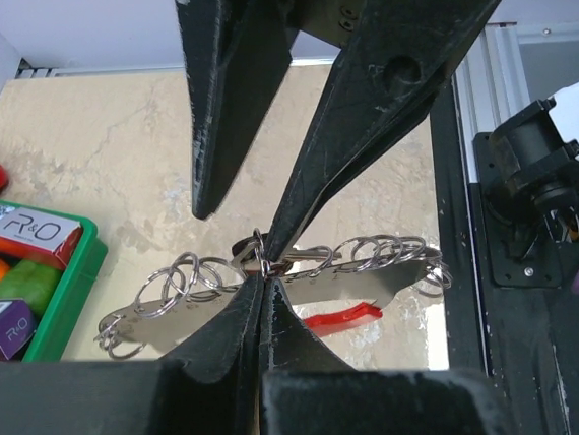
Input: When you look at this photo, can you tell me which of the two, the spot at pixel [511, 158] or the spot at pixel [384, 333], is positioned farther away from the camera that took it?
Output: The spot at pixel [384, 333]
Input: When you look at this photo, can you tell me which of the two, the spot at pixel [24, 228] or the spot at pixel [12, 76], is positioned farther away from the camera that took it?
Output: The spot at pixel [12, 76]
Input: How far does the spot at pixel [511, 158] sit from the spot at pixel [559, 276]? Round it. Write numbers in words.
Output: Six inches
Input: Find out if the spot at pixel [72, 239] is farther than 30 inches from the camera
Output: No
Input: What's the depth of the spot at pixel [559, 276] in this frame? Round it. Write numbers in words.
Output: Seventeen inches
Input: Distance from the spot at pixel [24, 228] to the spot at pixel [384, 333]? Round it. Write numbers in words.
Output: Seventeen inches
Input: What's the z-distance of the spot at pixel [542, 248] from the camera? Round it. Write numbers in words.
Output: Seventeen inches
